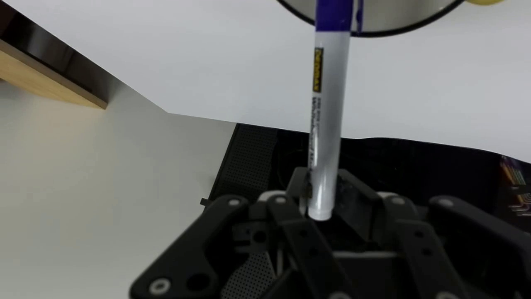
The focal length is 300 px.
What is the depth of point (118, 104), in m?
1.325
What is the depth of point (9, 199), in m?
1.255
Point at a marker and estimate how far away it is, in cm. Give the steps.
Pixel: (328, 111)
Edge pixels: (311, 109), (342, 111)
Apparent size = √((342 − 311)² + (111 − 109)²) = 31 px
True size ≈ 1.5 cm
Distance = focal length × true size / apparent size = 300 × 1.5 / 31 = 14.5 cm
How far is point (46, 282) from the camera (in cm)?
111.9
